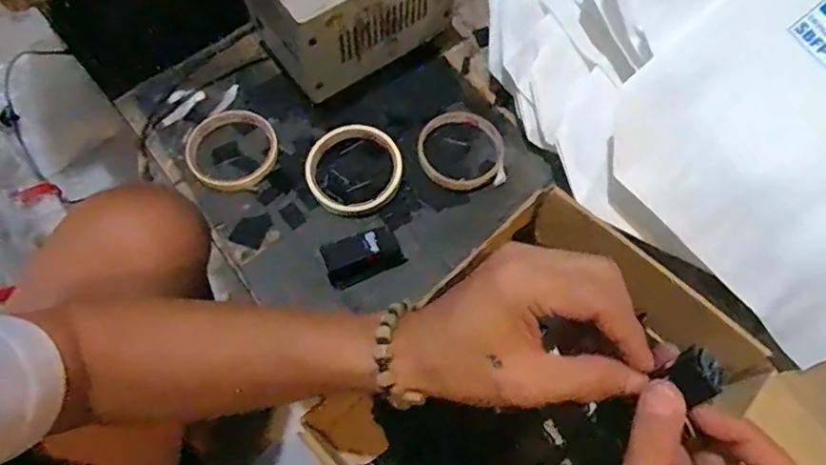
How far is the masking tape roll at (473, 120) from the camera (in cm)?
55.8
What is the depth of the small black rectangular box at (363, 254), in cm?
50.1
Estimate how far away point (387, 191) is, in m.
0.532
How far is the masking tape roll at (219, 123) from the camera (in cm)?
55.2
